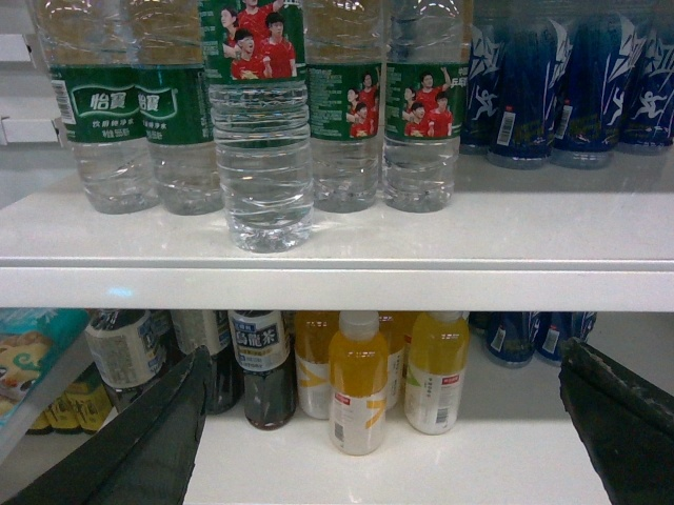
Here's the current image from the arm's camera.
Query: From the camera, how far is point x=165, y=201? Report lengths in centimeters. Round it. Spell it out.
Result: Thirty-five centimetres.
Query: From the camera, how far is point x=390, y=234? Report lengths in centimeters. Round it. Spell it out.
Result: Thirty-two centimetres.
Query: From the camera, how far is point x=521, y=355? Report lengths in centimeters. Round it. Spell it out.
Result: Sixty centimetres.
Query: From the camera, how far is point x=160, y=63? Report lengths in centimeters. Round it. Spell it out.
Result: Twenty-nine centimetres.
